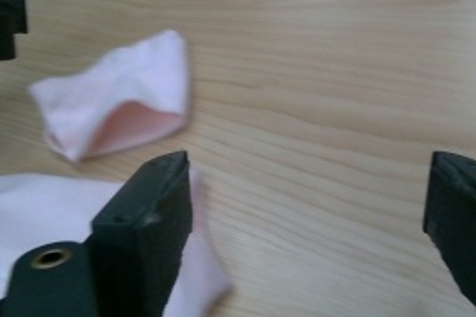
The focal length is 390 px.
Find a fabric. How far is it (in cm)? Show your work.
Pixel: (113, 107)
Edge pixels: (45, 128), (187, 75)
Apparent span = √((187 − 45)² + (128 − 75)²) = 152 px
Real span ≈ 9.3 cm
Depth = focal length × real span ÷ apparent span = 390 × 9.3 ÷ 152 = 23.9 cm
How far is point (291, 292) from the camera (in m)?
0.148
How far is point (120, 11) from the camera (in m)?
0.318
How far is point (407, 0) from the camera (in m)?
0.239
